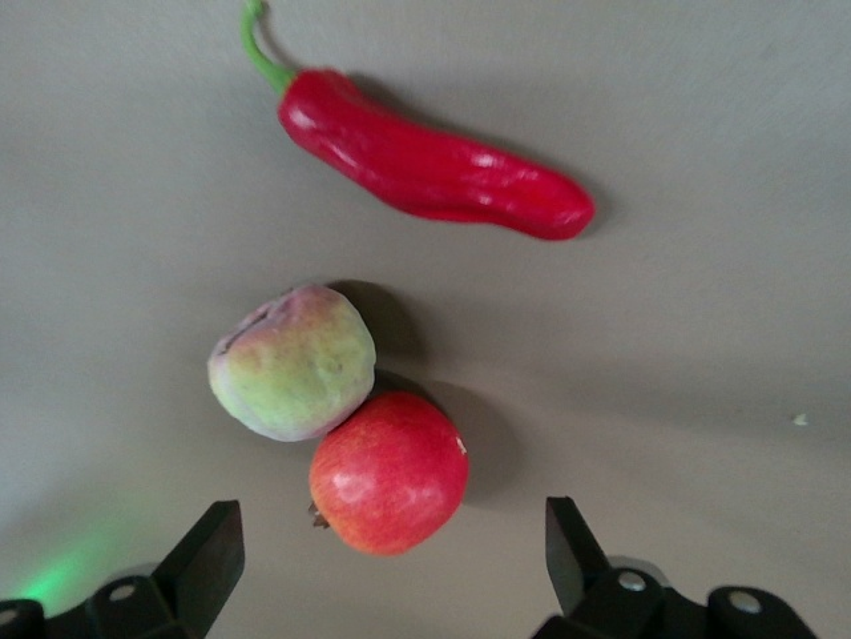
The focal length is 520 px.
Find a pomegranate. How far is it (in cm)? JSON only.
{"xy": [391, 469], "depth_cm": 23.4}
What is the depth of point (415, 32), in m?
0.21
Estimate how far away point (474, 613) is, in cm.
34.6
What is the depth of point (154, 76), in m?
0.26
